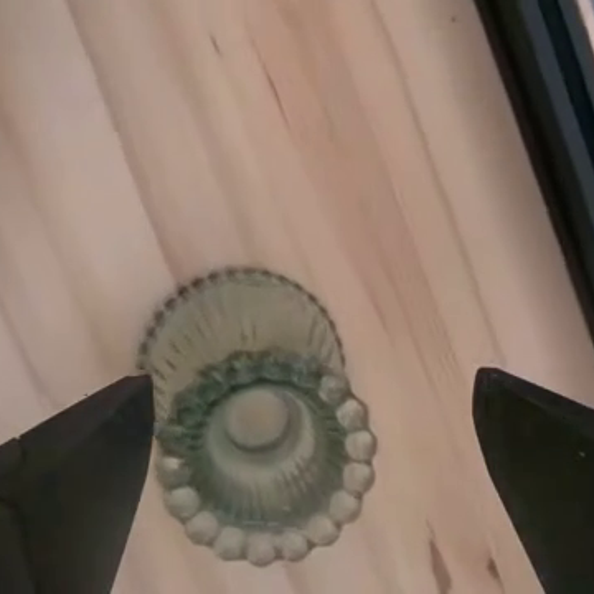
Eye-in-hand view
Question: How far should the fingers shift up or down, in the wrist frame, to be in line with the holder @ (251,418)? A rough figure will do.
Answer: 2 mm down.

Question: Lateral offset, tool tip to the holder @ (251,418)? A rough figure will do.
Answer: 14 mm left.

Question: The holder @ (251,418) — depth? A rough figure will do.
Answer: 103 mm.

